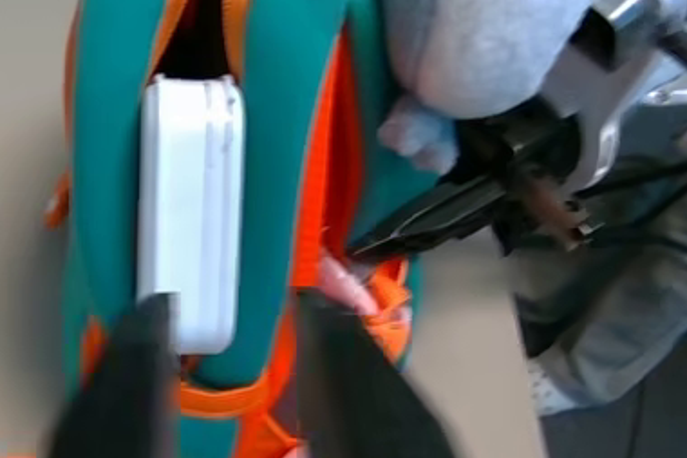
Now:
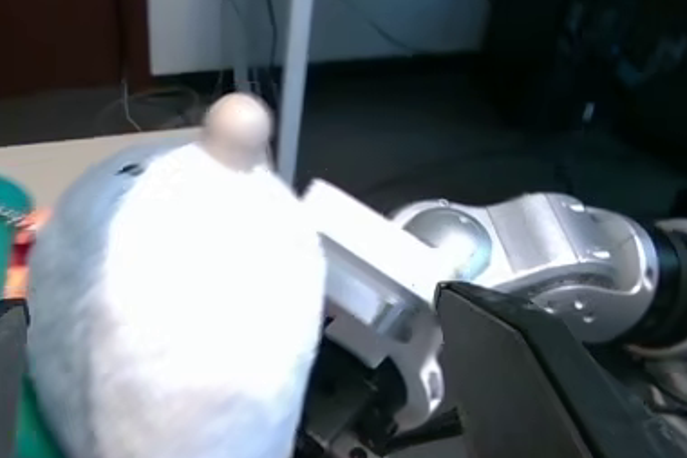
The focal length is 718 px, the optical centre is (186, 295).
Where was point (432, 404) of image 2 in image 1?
[599, 172]
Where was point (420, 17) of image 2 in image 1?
hidden
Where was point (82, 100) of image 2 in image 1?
hidden
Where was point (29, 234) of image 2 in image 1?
out of view
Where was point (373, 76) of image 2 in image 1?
hidden
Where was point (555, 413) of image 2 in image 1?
on the gripper
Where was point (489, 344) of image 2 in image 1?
on the gripper
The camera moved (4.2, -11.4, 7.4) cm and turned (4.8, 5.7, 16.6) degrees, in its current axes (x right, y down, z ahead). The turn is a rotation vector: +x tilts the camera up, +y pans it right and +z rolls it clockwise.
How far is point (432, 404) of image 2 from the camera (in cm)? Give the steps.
Match in image 1: (599, 172)
Lens distortion: small
Without the rotation = (599, 172) rotated by (-4.8, -5.7, -16.6) degrees = (464, 141)
Parallax in y = 141 − 404 = -263 px
Pixels from centre = 141 − 295 = -154 px
Depth = (focal length × move down − pixels from centre × move ahead) / parallax = (718 × (-11.4) − (-154) × 7.4) / (-263) = (-8185.2 − (-1139.6)) / (-263) = -7045.6 / (-263) = 26.8 cm
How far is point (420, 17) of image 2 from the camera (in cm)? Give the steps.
Match in image 1: hidden, so can't triangulate
Depth by eye ≈ 221.9 cm
